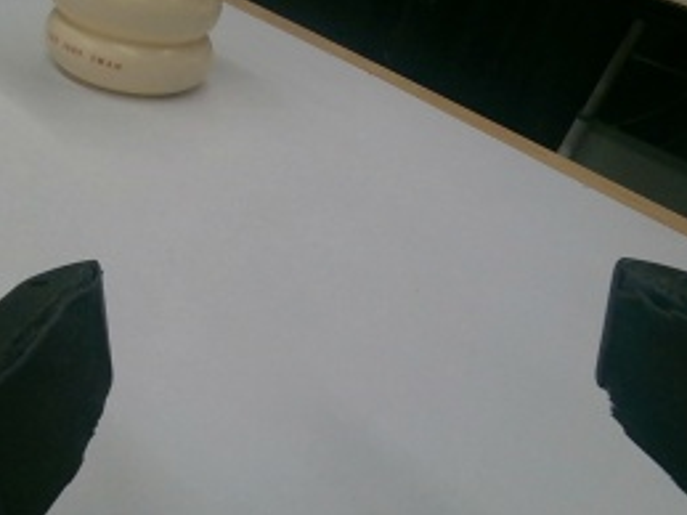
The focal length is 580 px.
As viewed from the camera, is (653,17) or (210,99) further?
(653,17)

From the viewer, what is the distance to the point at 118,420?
16.8cm

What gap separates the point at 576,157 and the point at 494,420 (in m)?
1.63

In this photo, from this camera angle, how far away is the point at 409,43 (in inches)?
61.62

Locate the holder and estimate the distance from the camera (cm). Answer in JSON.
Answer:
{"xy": [133, 3], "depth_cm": 30.4}

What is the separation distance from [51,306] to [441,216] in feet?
0.90

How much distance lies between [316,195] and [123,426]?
173 mm

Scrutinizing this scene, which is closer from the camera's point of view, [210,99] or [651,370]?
[651,370]

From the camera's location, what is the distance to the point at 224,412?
18.2 cm

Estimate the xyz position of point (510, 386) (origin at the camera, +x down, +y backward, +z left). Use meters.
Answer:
(0.051, -0.233, -0.065)

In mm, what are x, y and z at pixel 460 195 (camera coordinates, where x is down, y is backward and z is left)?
(-38, -360, -71)

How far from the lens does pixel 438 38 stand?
155.4 cm

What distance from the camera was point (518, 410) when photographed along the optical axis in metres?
0.22

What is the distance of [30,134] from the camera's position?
276mm

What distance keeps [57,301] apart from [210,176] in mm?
224

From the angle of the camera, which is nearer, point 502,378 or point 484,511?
point 484,511

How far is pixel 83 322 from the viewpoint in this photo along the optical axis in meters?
0.08

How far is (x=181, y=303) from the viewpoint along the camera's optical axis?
0.704 ft
